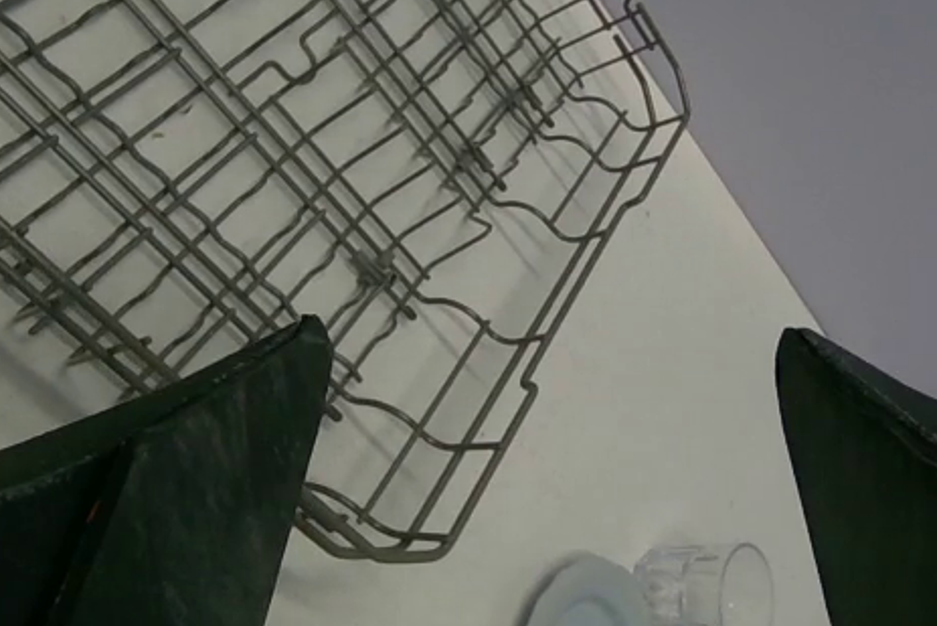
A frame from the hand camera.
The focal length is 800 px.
- the dish rack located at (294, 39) lateral offset relative to the gripper (inches; use signs: + is right): -7
- forward gap from fingertips along the tool axis to the dish rack (inches): 13
